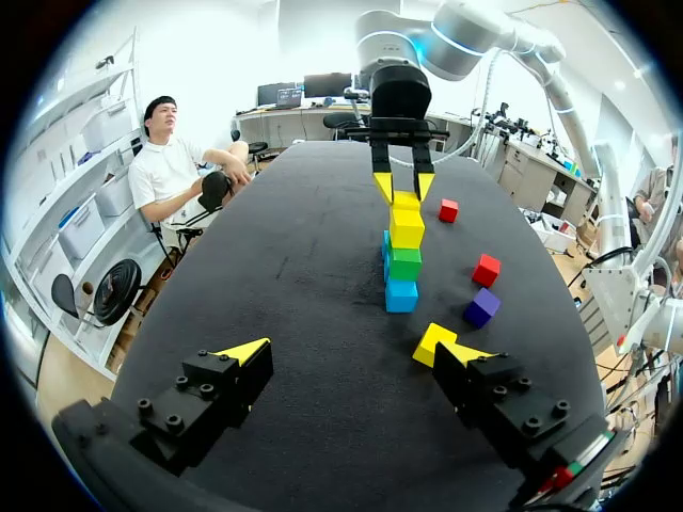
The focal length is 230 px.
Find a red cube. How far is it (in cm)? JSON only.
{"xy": [487, 271], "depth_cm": 26.4}
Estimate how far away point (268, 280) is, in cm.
27.6
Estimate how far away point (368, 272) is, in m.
0.29
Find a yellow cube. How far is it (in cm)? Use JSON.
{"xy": [407, 228], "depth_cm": 21.9}
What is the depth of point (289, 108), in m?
2.10
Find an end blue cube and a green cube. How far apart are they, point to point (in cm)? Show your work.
End blue cube: at (401, 292), depth ≈ 23.1 cm
Green cube: at (403, 260), depth ≈ 22.3 cm
Offset across the image ≈ 3.4 cm
Depth offset = 23.1 - 22.3 = 0.8 cm
Total distance = √(offset across the image² + depth offset²) = √(3.4² + 0.8²) = 3.5 cm
